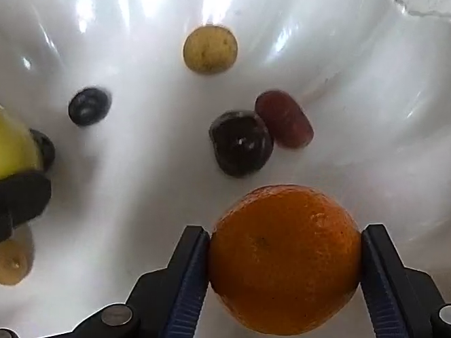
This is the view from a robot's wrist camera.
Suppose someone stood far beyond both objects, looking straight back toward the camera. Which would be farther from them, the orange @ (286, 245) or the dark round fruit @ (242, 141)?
The orange
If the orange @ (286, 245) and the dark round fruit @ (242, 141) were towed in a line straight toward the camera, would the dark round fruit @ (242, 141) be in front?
No
